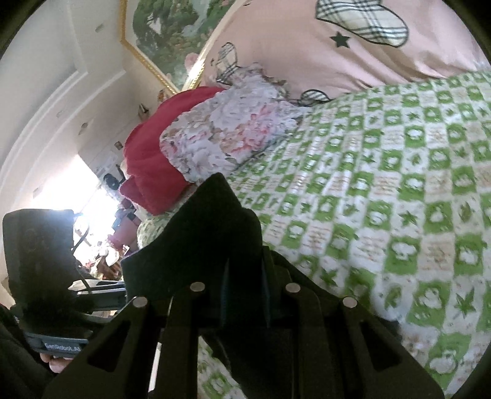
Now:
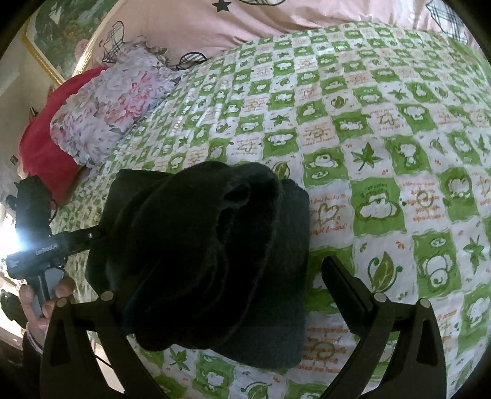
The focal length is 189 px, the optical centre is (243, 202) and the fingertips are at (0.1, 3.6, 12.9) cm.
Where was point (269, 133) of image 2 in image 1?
[394, 238]
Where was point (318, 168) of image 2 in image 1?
[424, 304]
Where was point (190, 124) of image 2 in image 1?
[315, 187]
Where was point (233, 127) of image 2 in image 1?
[361, 214]
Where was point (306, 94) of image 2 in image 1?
[436, 187]
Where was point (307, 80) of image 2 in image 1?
[438, 163]
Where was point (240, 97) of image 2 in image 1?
[370, 169]
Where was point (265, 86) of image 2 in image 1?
[396, 160]
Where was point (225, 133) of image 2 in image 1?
[352, 220]
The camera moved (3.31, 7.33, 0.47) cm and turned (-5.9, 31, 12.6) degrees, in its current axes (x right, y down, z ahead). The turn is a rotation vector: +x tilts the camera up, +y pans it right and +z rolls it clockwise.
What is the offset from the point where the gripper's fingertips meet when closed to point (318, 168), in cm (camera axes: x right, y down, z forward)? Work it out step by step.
In image 1: (424, 304)
Lens distortion: too large to triangulate
Estimated depth ~ 15.1 cm
Right of the camera ~ 6.4 cm
Down from the camera ~ -2.9 cm
From the fingertips = (right, down, depth) - fingertips = (6.4, -2.9, 15.1) - (0.1, 3.6, 12.9) = (6.3, -6.5, 2.2) cm
Between the fingers? no
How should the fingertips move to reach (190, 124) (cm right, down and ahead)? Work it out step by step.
In image 1: (315, 187)
Lens distortion: too large to triangulate
Estimated depth ~ 30.1 cm
Right of the camera ~ -9.3 cm
Down from the camera ~ -13.6 cm
From the fingertips = (right, down, depth) - fingertips = (-9.3, -13.6, 30.1) - (0.1, 3.6, 12.9) = (-9.4, -17.2, 17.2) cm
Between the fingers? no
